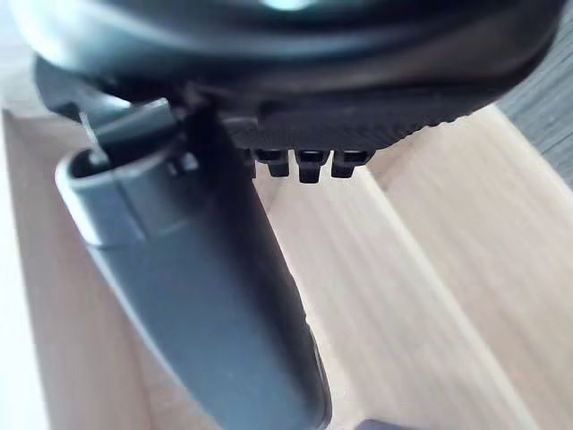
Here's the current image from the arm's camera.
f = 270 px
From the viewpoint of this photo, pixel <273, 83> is 4.8 cm away.
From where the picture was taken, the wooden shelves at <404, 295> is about 37.8 cm away.
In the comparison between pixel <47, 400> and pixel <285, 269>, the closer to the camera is pixel <285, 269>.
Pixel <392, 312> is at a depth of 40.8 cm.
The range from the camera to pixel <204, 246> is 4.9 cm.
